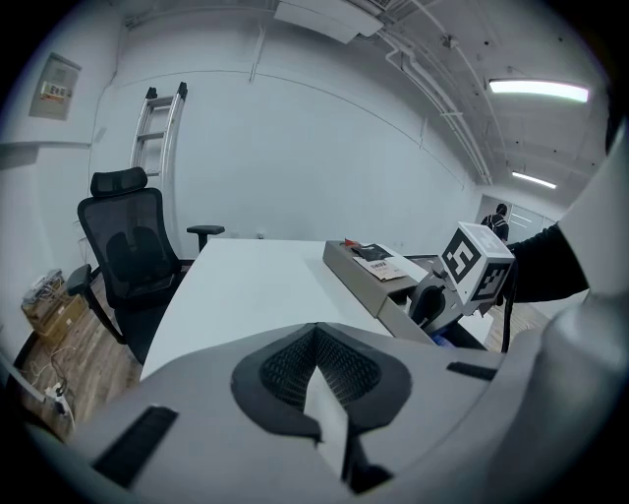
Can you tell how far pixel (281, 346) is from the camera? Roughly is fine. Estimated at 7 cm.
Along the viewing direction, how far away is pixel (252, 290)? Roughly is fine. Depth: 29 cm.
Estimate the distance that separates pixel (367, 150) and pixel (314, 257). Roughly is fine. My estimate is 189 cm.
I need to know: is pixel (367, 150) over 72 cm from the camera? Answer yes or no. Yes
